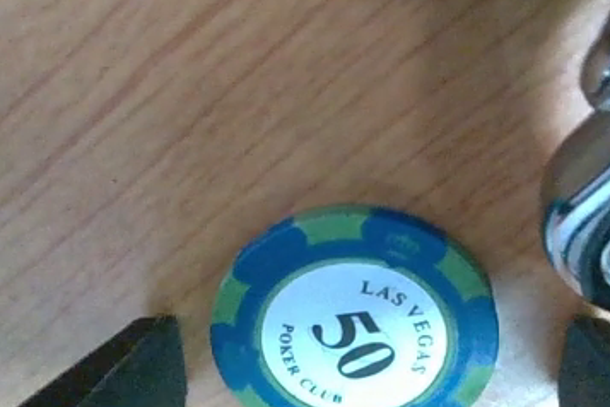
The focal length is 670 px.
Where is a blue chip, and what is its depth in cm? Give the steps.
Pixel: (354, 332)
Edge pixels: (214, 314), (496, 342)
Size in pixels = sqrt((496 - 214)^2 + (342 - 314)^2) = 283 px
Actual size ≈ 3.9 cm
Distance from the camera = focal length * actual size / size in pixels = 670 * 3.9 / 283 = 9.2 cm
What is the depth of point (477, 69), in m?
0.082
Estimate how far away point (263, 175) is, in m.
0.087
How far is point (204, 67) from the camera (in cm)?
8.2
